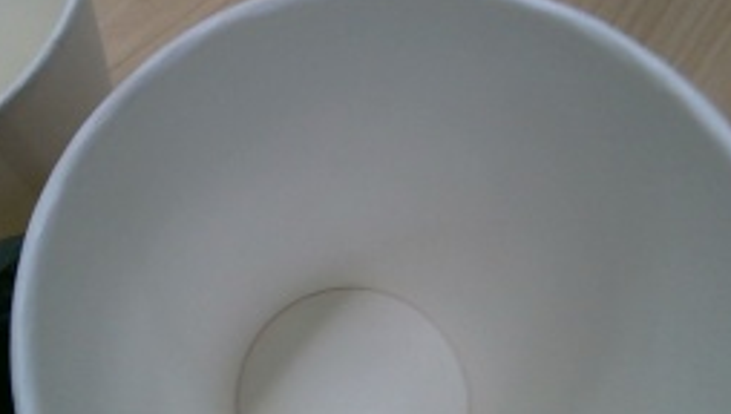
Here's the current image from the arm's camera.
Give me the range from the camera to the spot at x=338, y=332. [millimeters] 131mm
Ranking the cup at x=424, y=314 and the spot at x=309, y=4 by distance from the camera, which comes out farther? the cup at x=424, y=314
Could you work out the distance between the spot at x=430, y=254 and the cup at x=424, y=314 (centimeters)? 2.3cm
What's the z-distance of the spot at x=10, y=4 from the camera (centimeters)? 14.7cm
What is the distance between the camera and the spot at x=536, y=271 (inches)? 3.8in
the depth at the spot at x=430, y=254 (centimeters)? 11.4cm
